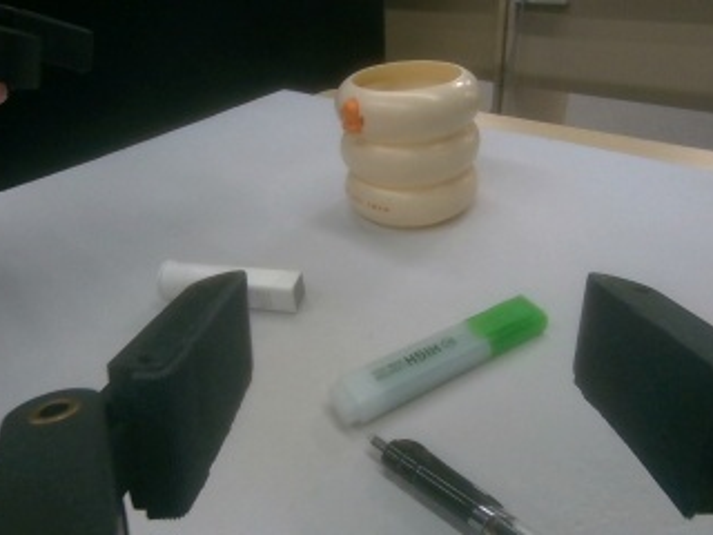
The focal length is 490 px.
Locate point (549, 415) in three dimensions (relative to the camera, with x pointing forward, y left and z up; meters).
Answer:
(0.217, -0.087, -0.067)

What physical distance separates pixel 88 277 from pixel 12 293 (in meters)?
0.050

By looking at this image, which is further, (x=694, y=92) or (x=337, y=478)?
(x=694, y=92)

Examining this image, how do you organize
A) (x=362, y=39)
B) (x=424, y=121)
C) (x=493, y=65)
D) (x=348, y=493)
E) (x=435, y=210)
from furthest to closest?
(x=493, y=65)
(x=362, y=39)
(x=435, y=210)
(x=424, y=121)
(x=348, y=493)

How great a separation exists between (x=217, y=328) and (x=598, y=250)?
0.976 ft

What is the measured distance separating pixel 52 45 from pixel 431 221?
261 millimetres

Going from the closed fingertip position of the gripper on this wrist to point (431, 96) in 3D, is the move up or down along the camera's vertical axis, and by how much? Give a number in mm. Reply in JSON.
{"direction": "up", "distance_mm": 112}

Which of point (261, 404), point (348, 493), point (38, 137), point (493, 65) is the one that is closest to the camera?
point (348, 493)

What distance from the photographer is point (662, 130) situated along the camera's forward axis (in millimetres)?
1542

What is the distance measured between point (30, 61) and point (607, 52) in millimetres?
1694

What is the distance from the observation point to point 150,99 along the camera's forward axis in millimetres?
886

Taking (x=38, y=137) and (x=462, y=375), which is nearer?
(x=462, y=375)

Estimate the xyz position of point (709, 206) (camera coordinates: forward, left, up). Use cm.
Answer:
(34.6, -25.9, 4.5)

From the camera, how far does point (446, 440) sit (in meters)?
0.212

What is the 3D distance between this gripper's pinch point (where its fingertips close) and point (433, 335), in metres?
0.141

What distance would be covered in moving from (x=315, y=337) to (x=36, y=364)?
0.160 metres

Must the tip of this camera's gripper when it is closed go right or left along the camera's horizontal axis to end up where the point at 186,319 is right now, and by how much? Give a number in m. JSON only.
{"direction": "left", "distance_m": 0.039}

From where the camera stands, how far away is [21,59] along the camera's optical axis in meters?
0.223

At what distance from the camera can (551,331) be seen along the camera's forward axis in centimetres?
26.0

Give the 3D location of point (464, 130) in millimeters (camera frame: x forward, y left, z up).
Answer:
(324, -73, 92)

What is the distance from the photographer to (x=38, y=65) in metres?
0.230

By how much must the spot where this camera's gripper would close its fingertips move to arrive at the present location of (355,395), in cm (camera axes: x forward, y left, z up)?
(10.9, 1.2, -5.2)

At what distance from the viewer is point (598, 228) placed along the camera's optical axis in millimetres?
338

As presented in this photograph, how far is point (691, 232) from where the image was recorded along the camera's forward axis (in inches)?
12.63

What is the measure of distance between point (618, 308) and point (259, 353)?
0.215 meters

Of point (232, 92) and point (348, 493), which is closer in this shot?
point (348, 493)

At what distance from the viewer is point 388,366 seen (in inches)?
9.11
